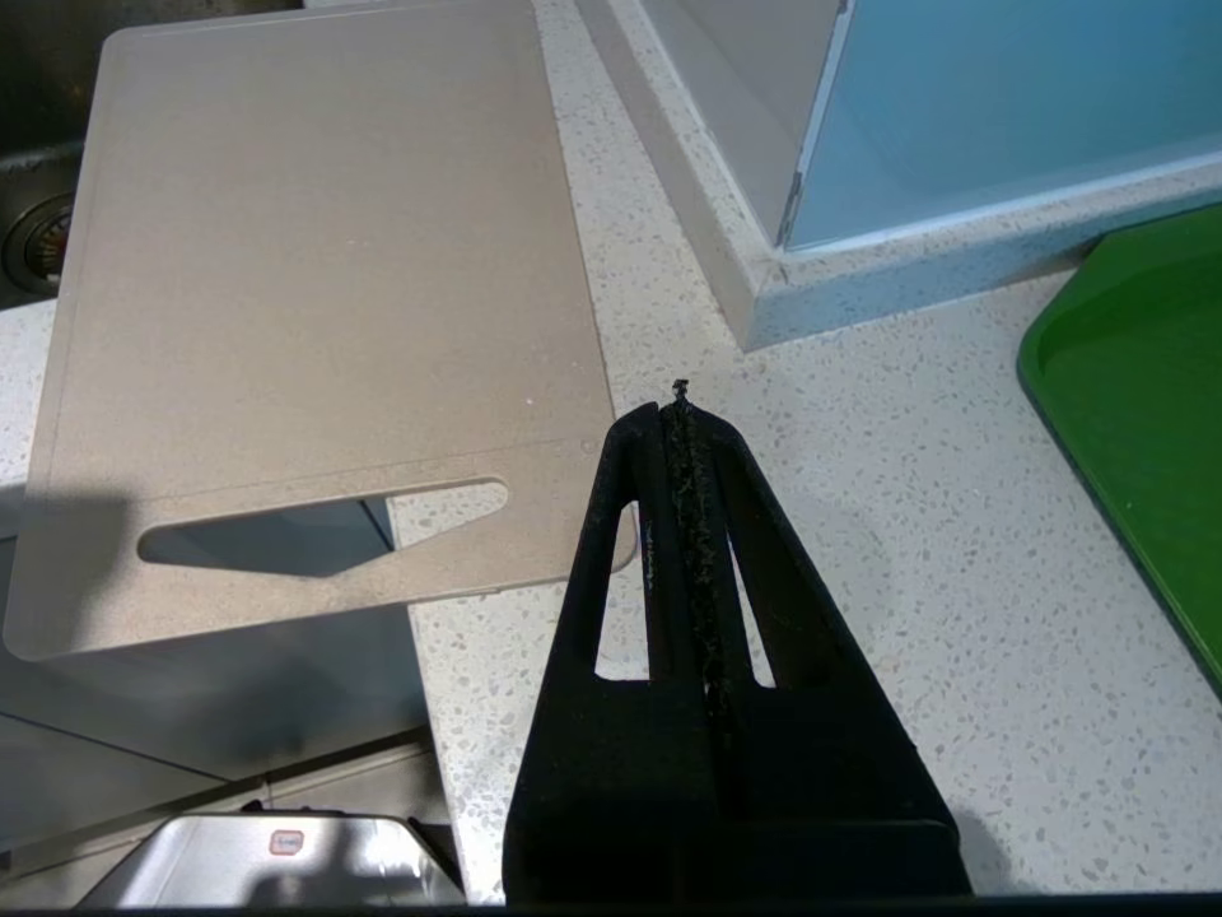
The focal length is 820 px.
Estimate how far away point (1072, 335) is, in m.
0.358
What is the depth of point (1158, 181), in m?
0.354
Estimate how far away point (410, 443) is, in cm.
34.3
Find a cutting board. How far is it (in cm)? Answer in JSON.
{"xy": [322, 293], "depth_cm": 37.9}
